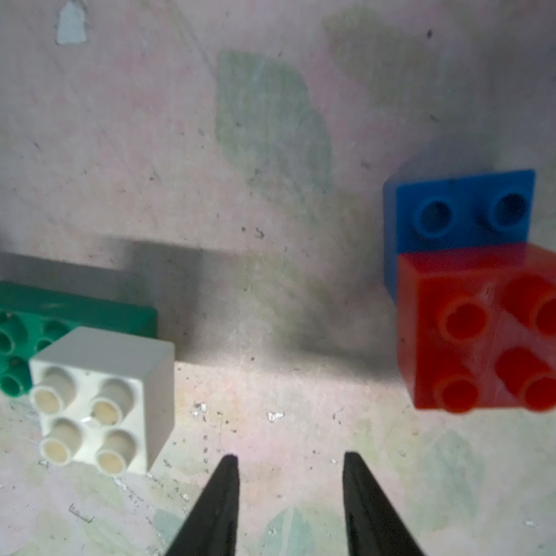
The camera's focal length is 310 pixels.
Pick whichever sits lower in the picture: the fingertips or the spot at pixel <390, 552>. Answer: the spot at pixel <390, 552>
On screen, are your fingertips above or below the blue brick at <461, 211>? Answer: below
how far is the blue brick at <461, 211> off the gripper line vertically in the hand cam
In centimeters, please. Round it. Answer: 7 up
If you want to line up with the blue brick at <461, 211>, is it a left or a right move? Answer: right
